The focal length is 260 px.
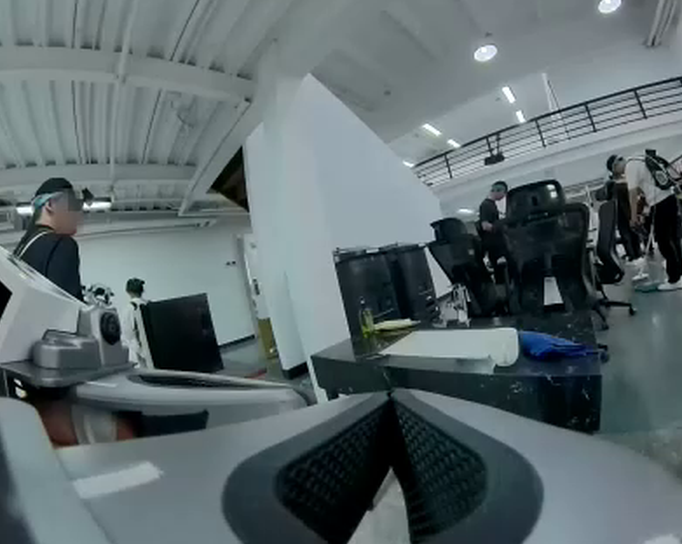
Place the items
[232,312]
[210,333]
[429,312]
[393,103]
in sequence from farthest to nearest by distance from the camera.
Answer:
[393,103] → [232,312] → [429,312] → [210,333]

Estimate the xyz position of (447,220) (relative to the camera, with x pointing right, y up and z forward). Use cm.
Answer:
(74.6, 36.9, 173.3)

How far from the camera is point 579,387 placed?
38.4 centimetres

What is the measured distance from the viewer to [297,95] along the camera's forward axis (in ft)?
5.477

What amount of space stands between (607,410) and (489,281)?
3.669 feet

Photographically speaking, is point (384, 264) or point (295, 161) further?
point (384, 264)

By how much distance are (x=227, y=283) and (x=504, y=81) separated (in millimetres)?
7163

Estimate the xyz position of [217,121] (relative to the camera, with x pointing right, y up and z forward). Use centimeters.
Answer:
(-123.5, 141.1, 228.1)

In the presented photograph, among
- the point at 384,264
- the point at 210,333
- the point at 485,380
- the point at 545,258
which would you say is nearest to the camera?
the point at 485,380

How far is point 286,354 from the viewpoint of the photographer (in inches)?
90.74

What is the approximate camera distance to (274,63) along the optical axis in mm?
1572

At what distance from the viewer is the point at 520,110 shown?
467.6 centimetres

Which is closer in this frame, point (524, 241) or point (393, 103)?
point (524, 241)

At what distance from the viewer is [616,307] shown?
1664mm

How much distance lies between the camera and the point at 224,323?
4495 mm

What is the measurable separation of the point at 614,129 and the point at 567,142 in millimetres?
1079

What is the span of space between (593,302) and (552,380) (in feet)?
3.578

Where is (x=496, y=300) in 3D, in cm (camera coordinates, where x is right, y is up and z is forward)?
(110.2, -21.7, 166.4)

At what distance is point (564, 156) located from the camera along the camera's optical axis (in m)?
4.044

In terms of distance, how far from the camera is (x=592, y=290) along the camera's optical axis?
1.030m

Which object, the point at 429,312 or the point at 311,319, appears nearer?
the point at 311,319

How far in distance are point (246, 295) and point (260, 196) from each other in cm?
295.3

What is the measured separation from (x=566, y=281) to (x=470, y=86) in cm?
591.8
